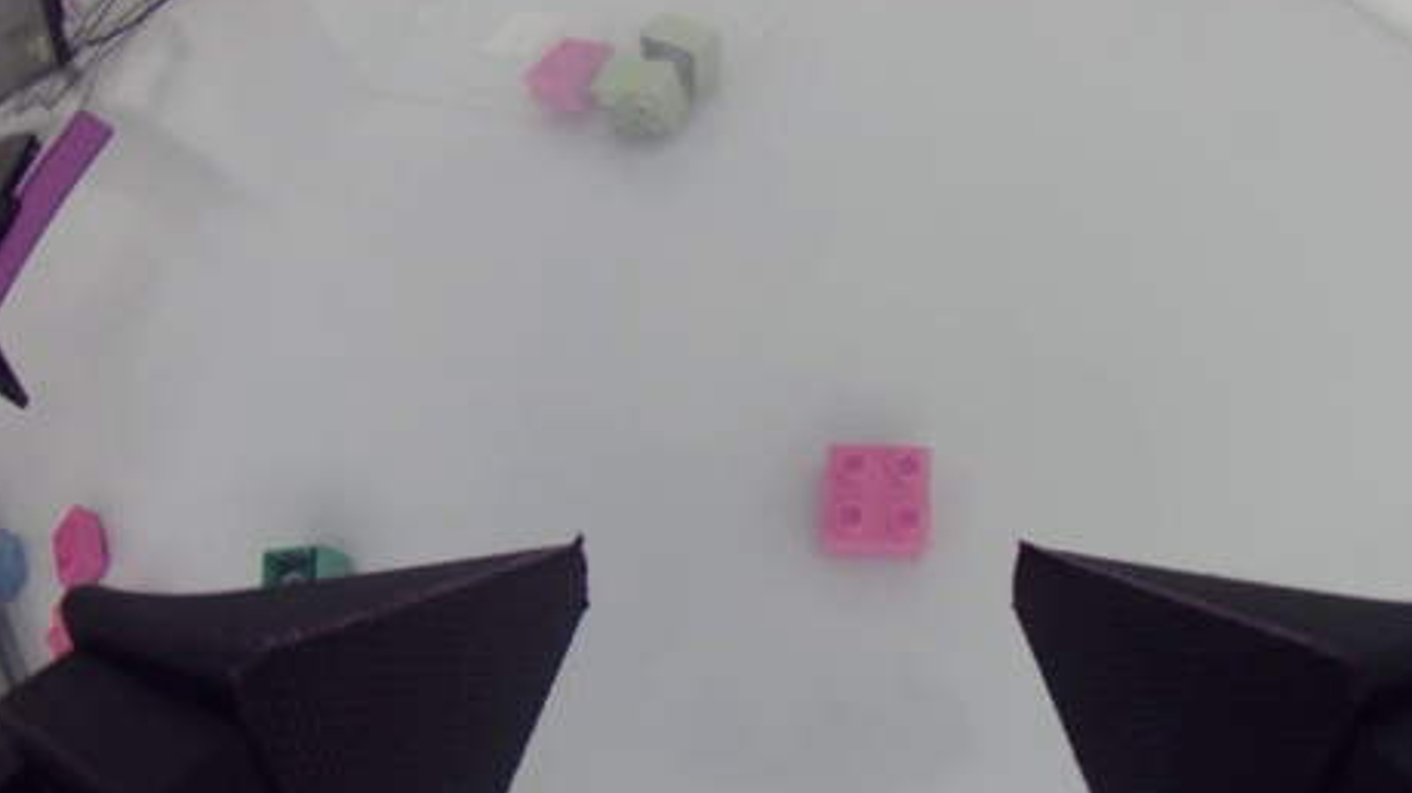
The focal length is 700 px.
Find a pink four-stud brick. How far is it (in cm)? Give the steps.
Pixel: (875, 477)
Edges: (876, 447), (876, 554)
Span in pixels = 554 - 447 = 107 px
Real span ≈ 3.2 cm
Distance = focal length · real span / span in pixels = 700 · 3.2 / 107 = 20.9 cm
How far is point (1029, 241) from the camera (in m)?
0.27
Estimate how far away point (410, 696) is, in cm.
5.6
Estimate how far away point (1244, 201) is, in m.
0.28
